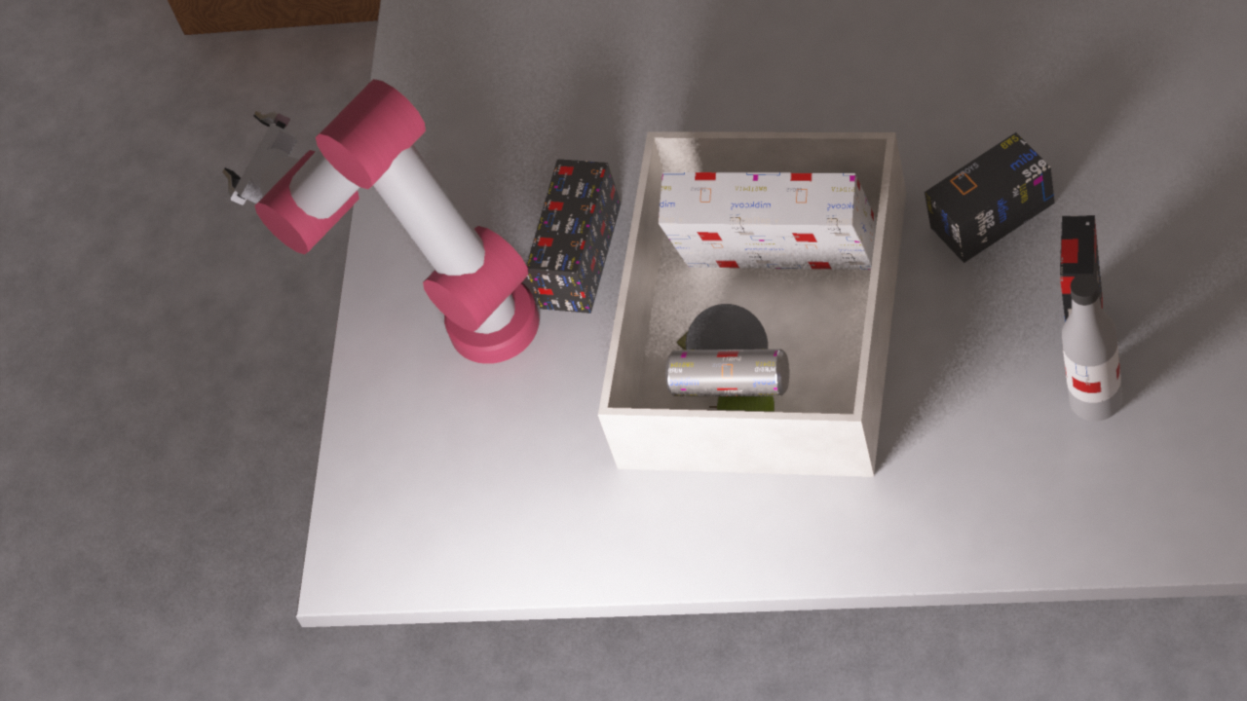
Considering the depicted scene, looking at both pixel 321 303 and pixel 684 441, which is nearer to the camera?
pixel 684 441

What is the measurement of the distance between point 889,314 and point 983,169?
0.673 ft

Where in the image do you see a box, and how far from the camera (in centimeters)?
[768, 220], 333.9 centimeters

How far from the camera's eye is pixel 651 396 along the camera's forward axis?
3439 millimetres

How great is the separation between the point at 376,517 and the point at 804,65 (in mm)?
799

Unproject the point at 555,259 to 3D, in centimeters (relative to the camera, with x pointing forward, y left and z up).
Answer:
(347.0, 8.1, 10.8)

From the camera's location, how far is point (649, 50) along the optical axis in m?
3.734

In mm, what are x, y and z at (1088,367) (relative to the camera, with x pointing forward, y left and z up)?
(3218, -513, -19)

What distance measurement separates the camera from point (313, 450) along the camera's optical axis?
4628mm

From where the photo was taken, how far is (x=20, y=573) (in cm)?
460.4

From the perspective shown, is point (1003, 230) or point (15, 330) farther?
point (15, 330)

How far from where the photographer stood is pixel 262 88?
5.066 m

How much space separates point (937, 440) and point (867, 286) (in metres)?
0.232

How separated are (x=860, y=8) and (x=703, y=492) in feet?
2.373

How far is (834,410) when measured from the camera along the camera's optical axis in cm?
338.1

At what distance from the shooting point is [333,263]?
4.826 m

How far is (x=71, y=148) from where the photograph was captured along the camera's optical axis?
5073mm

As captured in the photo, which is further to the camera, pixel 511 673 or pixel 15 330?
pixel 15 330
